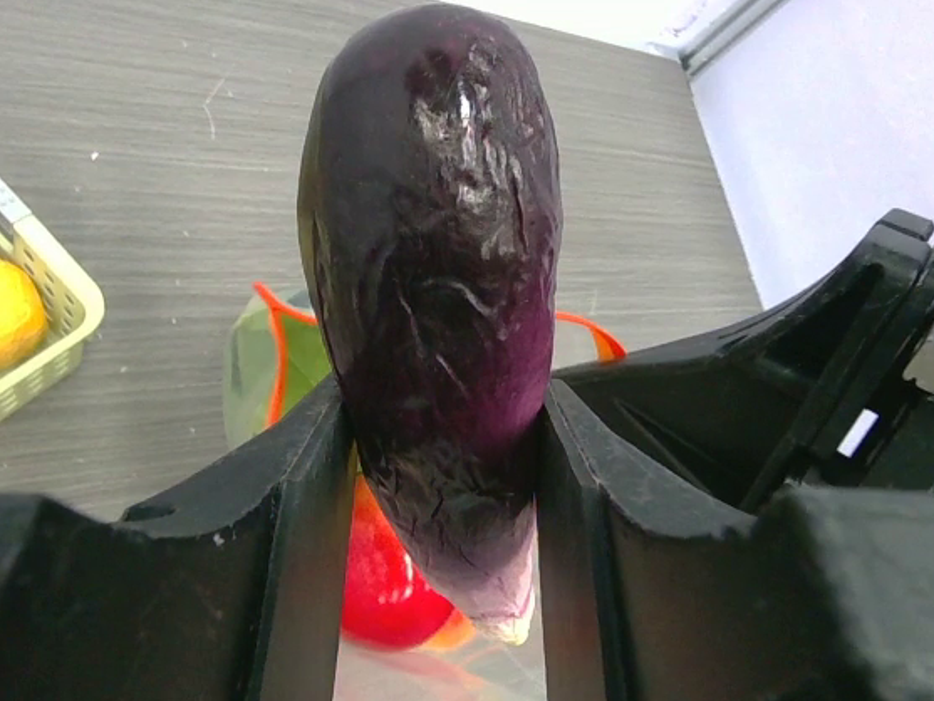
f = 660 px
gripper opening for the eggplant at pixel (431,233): 4 centimetres
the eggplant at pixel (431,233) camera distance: 9 centimetres
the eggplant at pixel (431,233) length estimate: 10 centimetres
